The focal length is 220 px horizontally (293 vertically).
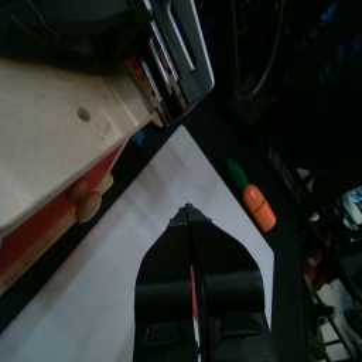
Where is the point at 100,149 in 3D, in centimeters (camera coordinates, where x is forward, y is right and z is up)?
(13.9, -5.1, 1.7)

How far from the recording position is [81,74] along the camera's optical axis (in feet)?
0.492

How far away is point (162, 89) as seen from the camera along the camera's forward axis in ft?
0.621

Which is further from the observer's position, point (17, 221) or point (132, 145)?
point (132, 145)

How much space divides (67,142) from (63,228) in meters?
0.107

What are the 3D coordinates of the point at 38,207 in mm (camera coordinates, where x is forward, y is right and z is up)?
(106, -70, -8)

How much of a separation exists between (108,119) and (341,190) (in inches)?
27.63

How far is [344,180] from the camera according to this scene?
0.629m

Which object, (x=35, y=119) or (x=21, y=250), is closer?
(x=35, y=119)

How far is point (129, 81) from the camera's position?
0.603 ft

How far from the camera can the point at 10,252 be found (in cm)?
15.2

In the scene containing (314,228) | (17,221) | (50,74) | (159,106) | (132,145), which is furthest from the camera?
(314,228)

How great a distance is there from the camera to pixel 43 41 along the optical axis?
121mm

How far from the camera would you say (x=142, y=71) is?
185 millimetres

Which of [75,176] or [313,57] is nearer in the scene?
[75,176]

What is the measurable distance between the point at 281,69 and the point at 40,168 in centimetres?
51.1

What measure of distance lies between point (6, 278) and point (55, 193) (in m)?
0.102

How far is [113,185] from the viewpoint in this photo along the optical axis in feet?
0.872

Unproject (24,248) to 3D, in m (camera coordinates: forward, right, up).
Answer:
(0.175, -0.127, -0.039)

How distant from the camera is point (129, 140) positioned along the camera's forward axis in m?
0.311

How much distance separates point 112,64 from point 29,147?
8.0 cm

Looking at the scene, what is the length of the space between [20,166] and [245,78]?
0.478m

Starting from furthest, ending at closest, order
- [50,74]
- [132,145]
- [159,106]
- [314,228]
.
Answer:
[314,228] > [132,145] > [159,106] > [50,74]
